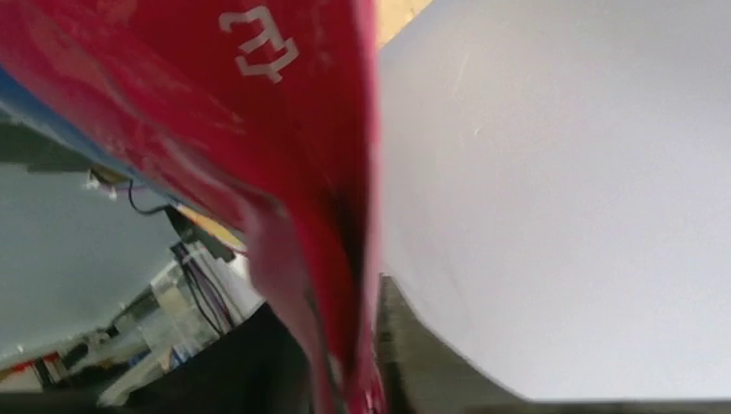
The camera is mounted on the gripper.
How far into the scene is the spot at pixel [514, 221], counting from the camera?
about 28.9 inches
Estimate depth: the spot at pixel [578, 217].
about 27.8 inches
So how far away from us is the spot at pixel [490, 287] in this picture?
about 29.5 inches
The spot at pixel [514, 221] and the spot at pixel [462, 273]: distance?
about 3.9 inches
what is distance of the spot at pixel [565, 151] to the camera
about 27.9 inches
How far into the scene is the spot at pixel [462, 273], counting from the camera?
about 30.0 inches
